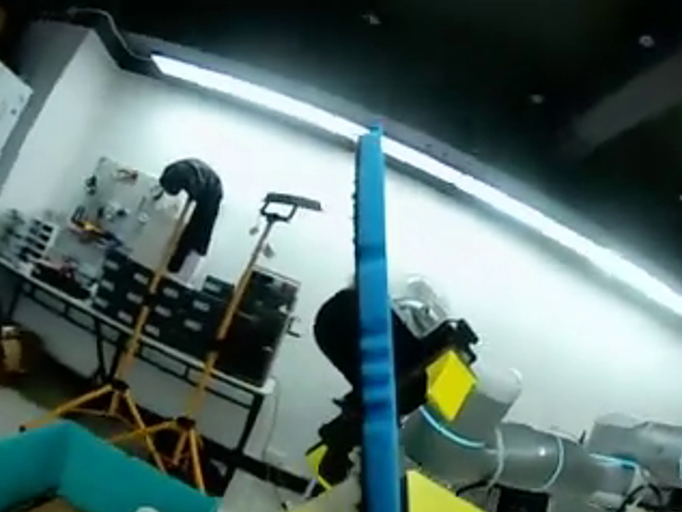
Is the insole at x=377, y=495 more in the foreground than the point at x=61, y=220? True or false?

True.

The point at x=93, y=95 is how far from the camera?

Approx. 3.19 metres.

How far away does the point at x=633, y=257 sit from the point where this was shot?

Approx. 2.94 metres.

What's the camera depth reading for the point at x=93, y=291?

Approx. 2.65 metres.

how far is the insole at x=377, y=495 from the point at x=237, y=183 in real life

Approx. 3.32 metres.

